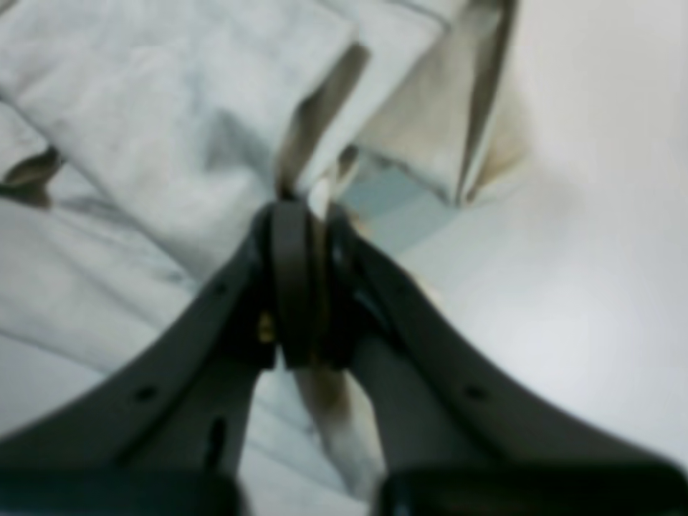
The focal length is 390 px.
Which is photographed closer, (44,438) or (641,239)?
(44,438)

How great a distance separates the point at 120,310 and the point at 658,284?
0.236 meters

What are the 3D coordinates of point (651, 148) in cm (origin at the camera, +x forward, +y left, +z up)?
(17.1, -12.6, 4.5)

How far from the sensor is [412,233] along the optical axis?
0.577 ft

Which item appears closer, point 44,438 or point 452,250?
point 44,438

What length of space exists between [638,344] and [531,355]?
1.87 inches

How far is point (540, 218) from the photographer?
0.576 ft

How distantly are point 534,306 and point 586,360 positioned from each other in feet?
0.120

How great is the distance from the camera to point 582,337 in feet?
0.610

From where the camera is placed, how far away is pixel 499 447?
0.159ft

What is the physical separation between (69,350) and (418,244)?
0.165 m

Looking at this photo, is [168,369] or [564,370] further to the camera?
[564,370]

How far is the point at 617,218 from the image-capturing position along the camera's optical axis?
6.93 inches

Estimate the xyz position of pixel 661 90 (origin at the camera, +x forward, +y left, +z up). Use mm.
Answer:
(166, -127, 67)

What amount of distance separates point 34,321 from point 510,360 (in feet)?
0.711

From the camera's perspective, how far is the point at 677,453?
196mm

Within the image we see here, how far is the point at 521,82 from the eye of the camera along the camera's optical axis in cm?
16.4

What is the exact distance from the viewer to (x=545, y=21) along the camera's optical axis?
16.0 cm

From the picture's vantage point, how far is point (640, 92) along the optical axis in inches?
6.54

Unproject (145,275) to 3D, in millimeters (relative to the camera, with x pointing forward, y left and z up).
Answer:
(160, 84, -7)

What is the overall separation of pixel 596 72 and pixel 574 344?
0.381 ft
